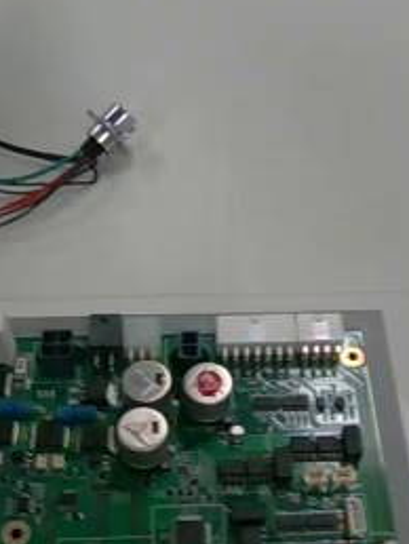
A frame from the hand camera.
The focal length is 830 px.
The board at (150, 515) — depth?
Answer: 28.2cm
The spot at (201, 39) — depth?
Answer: 69.4cm
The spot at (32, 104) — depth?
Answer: 63.9cm
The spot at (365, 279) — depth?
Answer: 53.3cm
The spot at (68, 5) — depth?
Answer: 72.1cm
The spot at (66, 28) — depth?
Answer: 70.1cm
